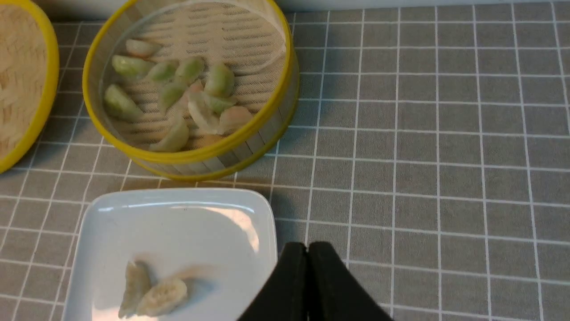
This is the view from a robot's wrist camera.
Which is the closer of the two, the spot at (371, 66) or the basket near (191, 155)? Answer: The basket near (191, 155).
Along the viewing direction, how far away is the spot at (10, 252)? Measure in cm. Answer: 50.9 cm.
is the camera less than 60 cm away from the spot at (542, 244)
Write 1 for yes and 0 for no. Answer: 1
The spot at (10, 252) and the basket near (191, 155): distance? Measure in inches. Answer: 11.1 in.
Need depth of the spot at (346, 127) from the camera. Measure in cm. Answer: 50.2 cm.
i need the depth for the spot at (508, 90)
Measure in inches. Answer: 19.1 in.
